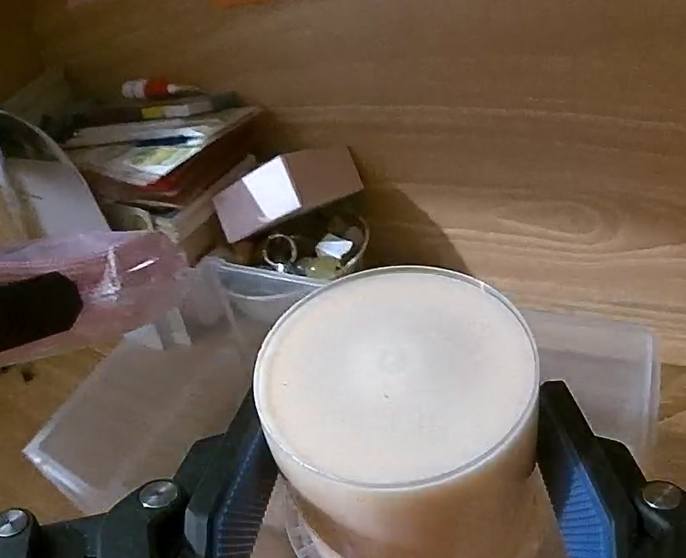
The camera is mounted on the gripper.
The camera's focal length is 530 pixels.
1. Tell me how far into the scene the surface at (68, 122) sits, measured from the camera. Answer in a sentence.
From the lens, the surface at (68, 122) is about 0.405 metres away.
2. Who is nearer to the camera, the surface at (554, 283) or the surface at (678, 24)? Answer in a sentence.
Checking the surface at (554, 283) against the surface at (678, 24), the one with less depth is the surface at (678, 24).
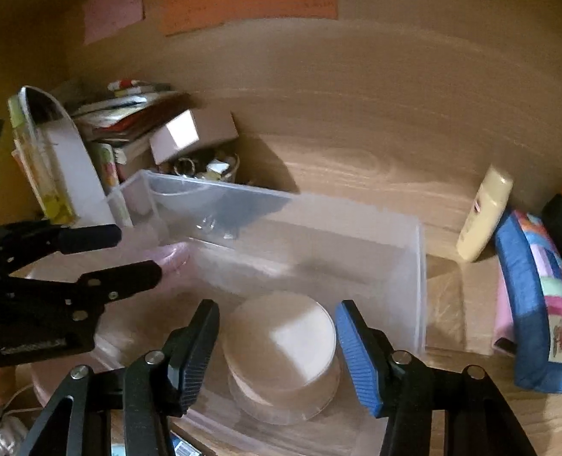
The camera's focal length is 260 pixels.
3. Tell me how far into the scene the surface at (228, 328) sits, measured from the camera. Answer in a sentence.
From the lens, the surface at (228, 328) is about 0.118 metres away.
4. Who is nearer to the camera, the surface at (111, 157) or the surface at (201, 406)? Answer in a sentence.
Checking the surface at (111, 157) against the surface at (201, 406), the one with less depth is the surface at (201, 406).
